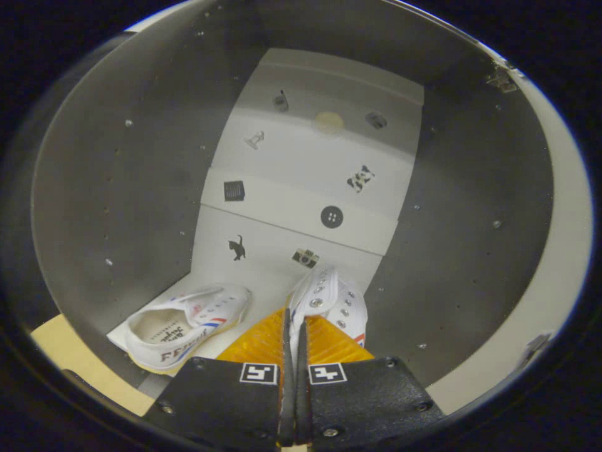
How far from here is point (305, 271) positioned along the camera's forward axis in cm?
34.6

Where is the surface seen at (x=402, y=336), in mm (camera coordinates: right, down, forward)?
(129, 155, 189)

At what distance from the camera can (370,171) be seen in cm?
32.0

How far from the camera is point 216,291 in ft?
0.87

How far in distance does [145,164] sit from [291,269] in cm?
29.2

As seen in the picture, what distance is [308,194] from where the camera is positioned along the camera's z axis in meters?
0.33

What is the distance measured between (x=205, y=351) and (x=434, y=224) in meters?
0.34

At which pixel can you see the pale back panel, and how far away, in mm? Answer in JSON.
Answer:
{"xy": [285, 188], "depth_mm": 328}

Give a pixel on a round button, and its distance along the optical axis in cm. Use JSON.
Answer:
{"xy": [332, 216], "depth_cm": 33.2}

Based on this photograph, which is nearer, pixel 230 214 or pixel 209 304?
pixel 209 304

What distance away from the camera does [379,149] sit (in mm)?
314

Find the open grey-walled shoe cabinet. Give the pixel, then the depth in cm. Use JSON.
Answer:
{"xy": [121, 188], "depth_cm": 14.1}

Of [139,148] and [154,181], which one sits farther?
[154,181]

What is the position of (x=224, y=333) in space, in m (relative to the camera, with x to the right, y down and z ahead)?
(-0.099, 0.165, 0.218)

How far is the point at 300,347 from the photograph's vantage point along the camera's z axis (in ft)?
0.31

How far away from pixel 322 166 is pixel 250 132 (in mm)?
144

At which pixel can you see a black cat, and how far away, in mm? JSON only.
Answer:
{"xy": [237, 248], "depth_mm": 343}

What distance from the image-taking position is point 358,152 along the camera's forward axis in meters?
0.32

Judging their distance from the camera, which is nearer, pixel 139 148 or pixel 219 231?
pixel 139 148

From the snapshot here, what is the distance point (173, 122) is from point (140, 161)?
0.07 m

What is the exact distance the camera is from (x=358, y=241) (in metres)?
0.34
